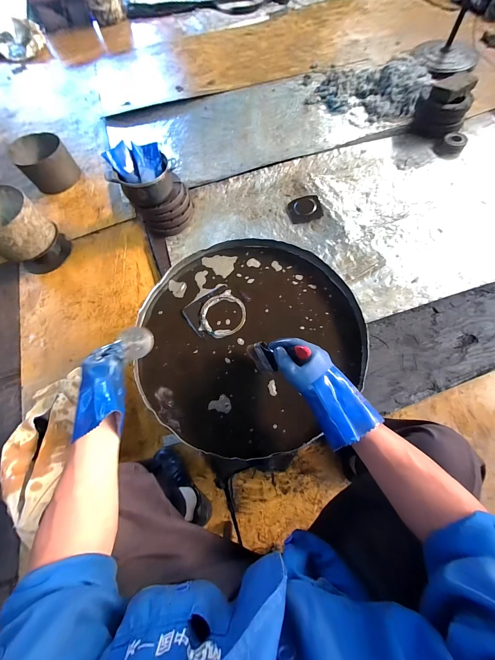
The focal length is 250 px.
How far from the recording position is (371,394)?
92.6cm

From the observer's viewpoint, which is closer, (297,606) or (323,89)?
(297,606)

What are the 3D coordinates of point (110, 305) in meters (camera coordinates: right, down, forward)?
(-0.635, -0.114, 1.169)

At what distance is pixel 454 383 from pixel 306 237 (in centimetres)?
86.9

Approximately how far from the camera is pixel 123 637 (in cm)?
26.7

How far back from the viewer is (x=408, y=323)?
1030 mm

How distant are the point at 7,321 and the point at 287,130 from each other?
185.5 centimetres

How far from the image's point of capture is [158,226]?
1.237 m

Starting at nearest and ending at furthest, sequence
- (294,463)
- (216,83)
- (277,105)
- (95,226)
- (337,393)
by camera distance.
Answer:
(337,393) → (294,463) → (95,226) → (277,105) → (216,83)

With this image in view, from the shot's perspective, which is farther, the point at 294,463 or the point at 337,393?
the point at 294,463

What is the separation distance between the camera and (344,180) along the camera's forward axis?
4.492ft

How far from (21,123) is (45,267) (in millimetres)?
1533

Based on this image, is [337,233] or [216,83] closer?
[337,233]

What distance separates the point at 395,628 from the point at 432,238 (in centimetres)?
140.6

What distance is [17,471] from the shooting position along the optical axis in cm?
79.3

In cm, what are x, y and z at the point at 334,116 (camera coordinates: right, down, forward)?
(55.9, -136.6, 161.7)

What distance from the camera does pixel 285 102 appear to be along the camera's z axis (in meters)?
1.680

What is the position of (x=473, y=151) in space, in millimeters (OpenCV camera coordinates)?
(1244, -983, 1391)

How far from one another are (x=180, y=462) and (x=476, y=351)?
1209 millimetres

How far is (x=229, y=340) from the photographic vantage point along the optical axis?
64.1cm

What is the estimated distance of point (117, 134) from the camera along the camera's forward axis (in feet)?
5.343

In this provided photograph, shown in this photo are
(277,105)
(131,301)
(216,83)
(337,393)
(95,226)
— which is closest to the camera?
(337,393)

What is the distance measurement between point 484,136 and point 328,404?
197.6 cm
